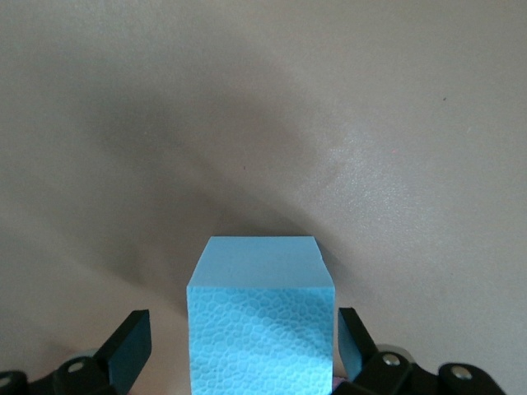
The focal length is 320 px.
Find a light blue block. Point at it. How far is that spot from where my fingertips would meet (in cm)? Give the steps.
Where the fingertips would meet: at (244, 314), depth ≈ 16.4 cm
Light blue block: at (260, 292), depth ≈ 12.2 cm
Ahead = object depth - fingertip depth = 12.2 - 16.4 = -4.2 cm
Right of the fingertips ≈ 0.9 cm
Down from the fingertips ≈ -2.4 cm
Distance = √(ahead² + right² + down²) = √((-4.2)² + 0.9² + (-2.4)²) = 4.9 cm
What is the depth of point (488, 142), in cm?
16.5
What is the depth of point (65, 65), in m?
0.16
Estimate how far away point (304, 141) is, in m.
0.17
